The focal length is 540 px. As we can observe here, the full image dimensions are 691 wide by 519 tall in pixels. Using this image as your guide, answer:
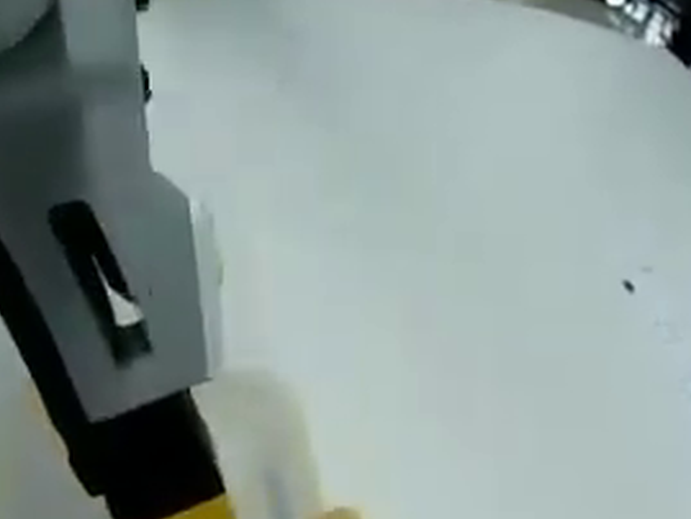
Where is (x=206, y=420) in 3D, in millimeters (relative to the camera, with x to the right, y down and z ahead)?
(-63, 73, 235)

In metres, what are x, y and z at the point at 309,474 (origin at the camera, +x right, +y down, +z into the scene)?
(-0.015, 0.095, 0.229)

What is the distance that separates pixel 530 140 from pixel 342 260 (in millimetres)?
247

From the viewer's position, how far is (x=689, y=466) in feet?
0.91

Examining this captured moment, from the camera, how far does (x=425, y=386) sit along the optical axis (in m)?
0.27

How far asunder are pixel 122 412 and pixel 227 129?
331 millimetres

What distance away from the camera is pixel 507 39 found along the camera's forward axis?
62.2 centimetres

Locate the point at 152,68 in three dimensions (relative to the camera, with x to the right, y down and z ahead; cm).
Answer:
(-15.4, -17.2, 42.9)

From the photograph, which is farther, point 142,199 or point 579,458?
point 579,458

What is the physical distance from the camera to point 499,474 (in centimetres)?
24.8

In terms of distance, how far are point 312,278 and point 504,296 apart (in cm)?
11.9

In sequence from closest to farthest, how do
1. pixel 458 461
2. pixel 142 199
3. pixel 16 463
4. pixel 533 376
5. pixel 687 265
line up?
1. pixel 142 199
2. pixel 16 463
3. pixel 458 461
4. pixel 533 376
5. pixel 687 265

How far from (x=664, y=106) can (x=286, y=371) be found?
682mm

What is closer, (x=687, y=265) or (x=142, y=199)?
(x=142, y=199)

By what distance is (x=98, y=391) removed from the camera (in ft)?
0.24

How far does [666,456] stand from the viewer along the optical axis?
0.913 feet

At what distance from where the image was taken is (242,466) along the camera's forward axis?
224 mm

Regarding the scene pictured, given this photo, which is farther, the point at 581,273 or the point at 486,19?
the point at 486,19

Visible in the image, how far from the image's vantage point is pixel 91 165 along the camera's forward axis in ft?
0.21

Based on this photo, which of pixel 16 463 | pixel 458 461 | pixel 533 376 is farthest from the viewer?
pixel 533 376

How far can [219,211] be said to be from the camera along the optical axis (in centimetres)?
32.2

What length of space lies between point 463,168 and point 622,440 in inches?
8.68

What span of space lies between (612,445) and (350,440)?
158 millimetres
